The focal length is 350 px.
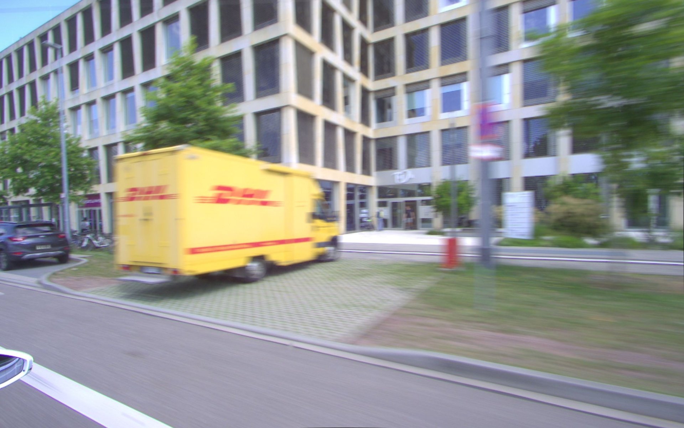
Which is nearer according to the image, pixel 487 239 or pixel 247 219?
pixel 247 219

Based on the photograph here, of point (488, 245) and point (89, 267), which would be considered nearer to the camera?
point (488, 245)

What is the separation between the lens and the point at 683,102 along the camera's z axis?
557 cm

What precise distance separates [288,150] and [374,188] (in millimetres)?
10996

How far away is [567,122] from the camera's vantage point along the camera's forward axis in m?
7.53

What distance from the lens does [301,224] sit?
9.78 metres

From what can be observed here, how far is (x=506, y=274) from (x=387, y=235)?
14847 mm

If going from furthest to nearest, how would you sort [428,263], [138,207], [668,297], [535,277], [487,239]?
[428,263]
[487,239]
[535,277]
[138,207]
[668,297]

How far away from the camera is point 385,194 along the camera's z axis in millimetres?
31513

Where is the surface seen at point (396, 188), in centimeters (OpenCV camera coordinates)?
(508, -294, 3304)

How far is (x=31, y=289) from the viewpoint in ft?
25.4

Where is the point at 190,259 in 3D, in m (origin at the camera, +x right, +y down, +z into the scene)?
(-2.85, 0.71, 6.58)

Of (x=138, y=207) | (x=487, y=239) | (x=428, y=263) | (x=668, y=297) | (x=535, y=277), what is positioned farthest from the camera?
(x=428, y=263)

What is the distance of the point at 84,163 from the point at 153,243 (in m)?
17.9

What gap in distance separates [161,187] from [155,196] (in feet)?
0.79

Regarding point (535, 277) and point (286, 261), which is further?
point (286, 261)

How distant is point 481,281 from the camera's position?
741 centimetres

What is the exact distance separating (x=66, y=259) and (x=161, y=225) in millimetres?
8761

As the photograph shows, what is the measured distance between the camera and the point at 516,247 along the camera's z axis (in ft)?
43.9

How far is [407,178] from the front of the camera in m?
27.3

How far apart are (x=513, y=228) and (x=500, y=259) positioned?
4.82 metres

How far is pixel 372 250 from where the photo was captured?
13.8 meters

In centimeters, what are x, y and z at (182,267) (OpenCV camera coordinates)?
(-294, 84, 644)
